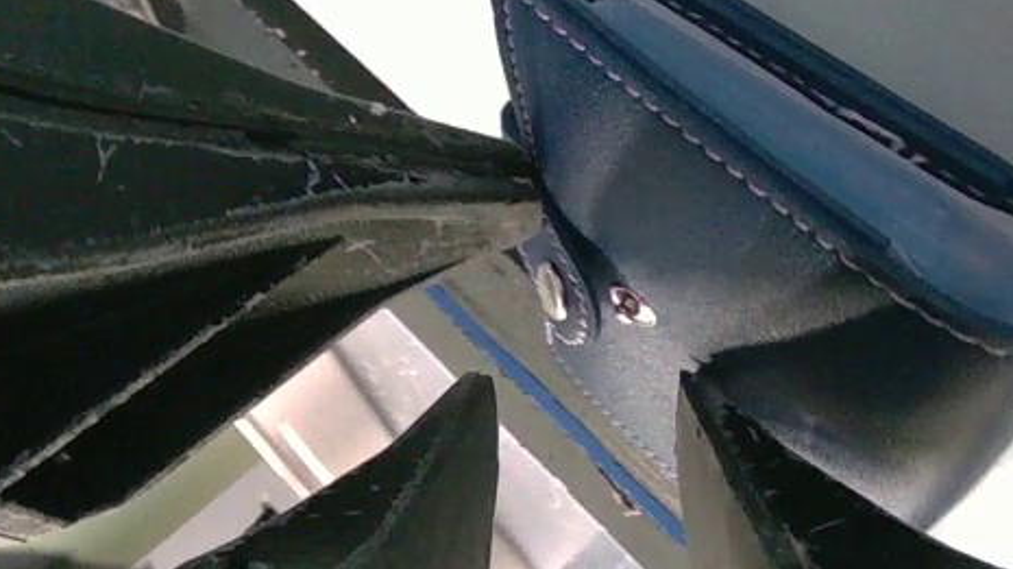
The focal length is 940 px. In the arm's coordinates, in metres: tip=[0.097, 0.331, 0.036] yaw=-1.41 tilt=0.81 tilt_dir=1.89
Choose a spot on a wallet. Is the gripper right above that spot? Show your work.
Wallet: at (791, 249)
Spot straight below the gripper: (629, 348)
Error right in the image ≈ 0.023 m
Error up in the image ≈ 0.052 m
Image right, in the arm's axes = (cos(yaw), sin(yaw)) = (cos(-1.41), sin(-1.41)) = (0.160, -0.987)
Image up, in the arm's axes = (-sin(yaw), cos(yaw)) = (0.987, 0.160)
Move = error right · image right + error up · image up = 0.023 · (0.160, -0.987) + 0.052 · (0.987, 0.160) = (0.055, -0.014) m
Goal = tip + move = (0.097, 0.331) + (0.055, -0.014) = (0.152, 0.317) m
Length of the move = √(0.055² + (-0.014)²) = 0.057 m
Lined up (within 0.02 m)? 0.057 ≥ 0.02, so no
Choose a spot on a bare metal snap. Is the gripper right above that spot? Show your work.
Bare metal snap: at (632, 310)
Spot straight below the gripper: (629, 348)
Error right in the image ≈ 0.000 m
Error up in the image ≈ 0.012 m
Image right, in the arm's axes = (cos(yaw), sin(yaw)) = (cos(-1.41), sin(-1.41)) = (0.160, -0.987)
Image up, in the arm's axes = (-sin(yaw), cos(yaw)) = (0.987, 0.160)
Move = error right · image right + error up · image up = 0.000 · (0.160, -0.987) + 0.012 · (0.987, 0.160) = (0.012, 0.002) m
Goal = tip + move = (0.097, 0.331) + (0.012, 0.002) = (0.109, 0.333) m
Length of the move = √(0.012² + 0.002²) = 0.012 m
Lined up (within 0.02 m)? 0.012 < 0.02, so yes
